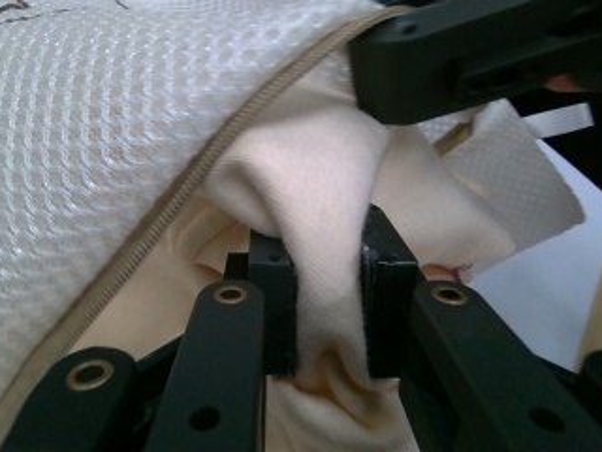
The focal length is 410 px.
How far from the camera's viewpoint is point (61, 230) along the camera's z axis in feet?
0.33

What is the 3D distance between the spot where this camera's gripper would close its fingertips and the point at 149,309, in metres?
0.09

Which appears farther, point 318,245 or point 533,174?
point 533,174

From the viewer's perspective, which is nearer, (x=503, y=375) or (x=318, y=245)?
(x=503, y=375)

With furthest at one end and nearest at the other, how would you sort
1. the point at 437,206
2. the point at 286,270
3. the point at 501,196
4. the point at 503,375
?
the point at 501,196, the point at 437,206, the point at 286,270, the point at 503,375

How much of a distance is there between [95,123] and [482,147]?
0.482 feet

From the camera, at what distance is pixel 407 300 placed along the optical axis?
0.08 metres

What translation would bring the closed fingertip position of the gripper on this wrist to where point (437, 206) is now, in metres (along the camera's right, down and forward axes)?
(0.035, -0.007, 0.003)

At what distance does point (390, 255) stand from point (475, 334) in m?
0.02

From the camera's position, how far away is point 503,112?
6.80 inches

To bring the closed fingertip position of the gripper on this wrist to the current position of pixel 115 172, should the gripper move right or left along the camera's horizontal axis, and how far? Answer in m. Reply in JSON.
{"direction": "left", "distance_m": 0.049}

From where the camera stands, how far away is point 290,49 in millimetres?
76

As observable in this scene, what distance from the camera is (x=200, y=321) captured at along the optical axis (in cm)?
6.6

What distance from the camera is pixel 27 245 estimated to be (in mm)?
102

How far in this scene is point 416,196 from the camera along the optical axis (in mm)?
113

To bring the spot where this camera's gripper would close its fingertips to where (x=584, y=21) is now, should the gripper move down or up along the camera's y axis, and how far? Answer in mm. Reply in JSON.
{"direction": "up", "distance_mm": 47}

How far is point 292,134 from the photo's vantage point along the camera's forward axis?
0.271 feet

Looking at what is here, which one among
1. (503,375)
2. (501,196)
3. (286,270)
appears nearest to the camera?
(503,375)

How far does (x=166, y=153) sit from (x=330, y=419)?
0.07 metres

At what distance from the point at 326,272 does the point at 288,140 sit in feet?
0.09

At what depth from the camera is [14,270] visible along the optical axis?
10.3 cm

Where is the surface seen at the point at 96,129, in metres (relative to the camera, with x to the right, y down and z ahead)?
(-0.052, -0.025, 0.100)

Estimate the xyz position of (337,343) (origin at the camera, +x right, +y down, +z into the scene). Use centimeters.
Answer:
(0.7, 2.4, 8.4)

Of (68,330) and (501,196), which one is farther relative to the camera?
(501,196)

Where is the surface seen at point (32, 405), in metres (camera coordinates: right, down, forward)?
(-0.034, 0.023, 0.049)

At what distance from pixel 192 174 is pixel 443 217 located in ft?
0.23

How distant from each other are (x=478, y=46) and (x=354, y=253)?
0.185 ft
